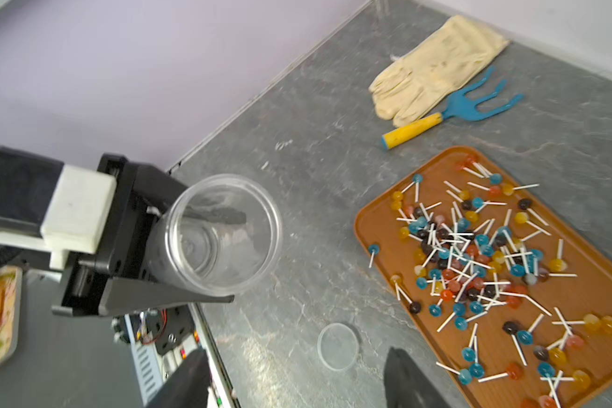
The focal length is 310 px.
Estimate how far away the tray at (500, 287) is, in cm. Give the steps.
True size ≈ 22.3 cm
Edges: (427, 341), (576, 232)
Size in the image = sqrt((576 - 427)^2 + (341 - 232)^2) = 185 px
Depth = focal length * true size / size in the image = 310 * 22.3 / 185 = 37.4 cm
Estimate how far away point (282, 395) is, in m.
0.429
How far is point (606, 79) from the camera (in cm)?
47.2
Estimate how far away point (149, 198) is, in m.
0.215
